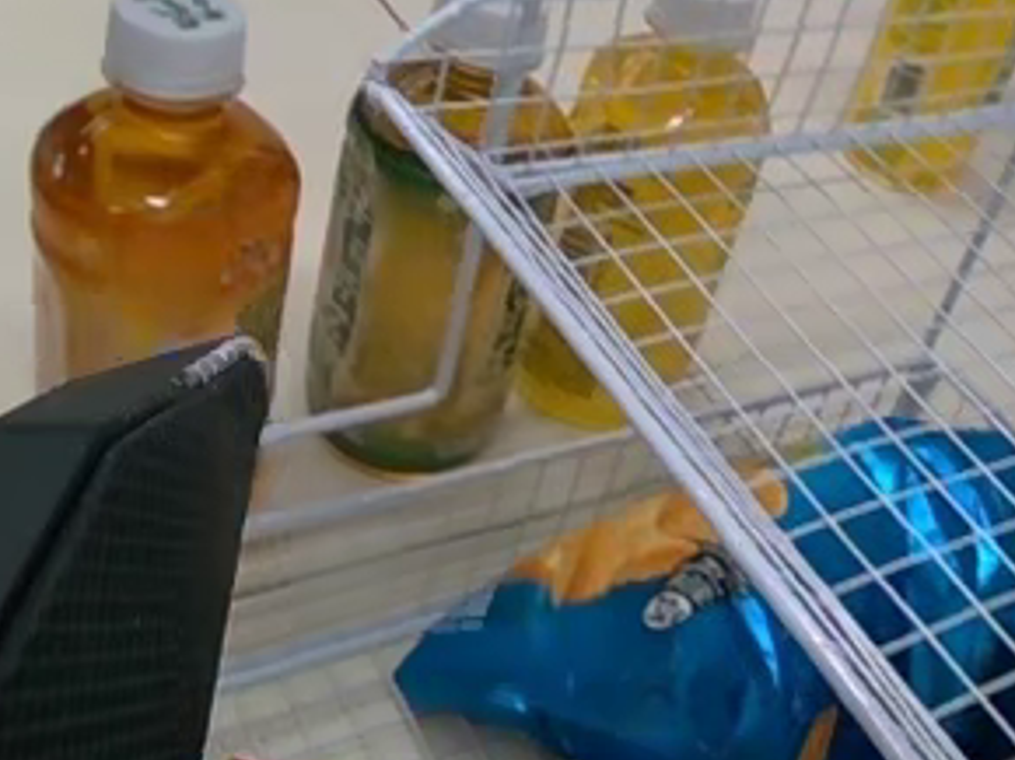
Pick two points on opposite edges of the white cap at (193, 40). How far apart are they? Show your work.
Actual size ≈ 2.8 cm
Edge pixels: (106, 40), (243, 40)
Size in the image = 243 - 106 = 137 px
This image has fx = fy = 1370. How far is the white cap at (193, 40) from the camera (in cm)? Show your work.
Distance from the camera = focal length · actual size / size in the image = 1370 · 2.8 / 137 = 28.0 cm
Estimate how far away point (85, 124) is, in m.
0.306
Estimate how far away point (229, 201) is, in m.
0.309
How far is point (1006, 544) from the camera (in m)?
0.298
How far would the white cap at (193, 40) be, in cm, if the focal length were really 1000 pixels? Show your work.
Distance from the camera = focal length · actual size / size in the image = 1000 · 2.8 / 137 = 20.4 cm
